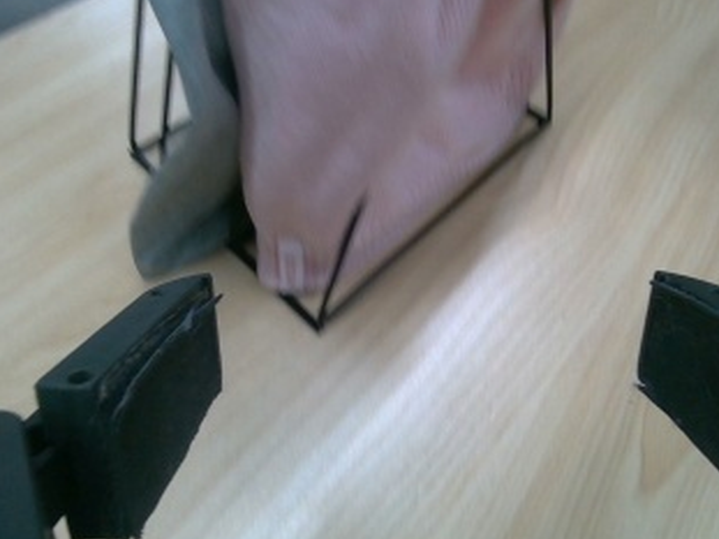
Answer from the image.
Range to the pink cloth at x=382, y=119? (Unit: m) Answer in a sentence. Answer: The estimated depth of the pink cloth at x=382, y=119 from the camera is 0.16 m.
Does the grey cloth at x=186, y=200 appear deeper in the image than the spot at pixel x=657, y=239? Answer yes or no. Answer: No
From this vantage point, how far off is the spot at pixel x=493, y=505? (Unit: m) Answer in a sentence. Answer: The camera is separated from the spot at pixel x=493, y=505 by 0.19 m.
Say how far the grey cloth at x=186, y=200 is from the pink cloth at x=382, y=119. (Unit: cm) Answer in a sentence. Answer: In the real scene, the grey cloth at x=186, y=200 and the pink cloth at x=382, y=119 are separated by 10 cm, point to point.
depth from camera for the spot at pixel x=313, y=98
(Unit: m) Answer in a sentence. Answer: The spot at pixel x=313, y=98 appears at a camera distance of 0.15 m.
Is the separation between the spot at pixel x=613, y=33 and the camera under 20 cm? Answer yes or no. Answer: No
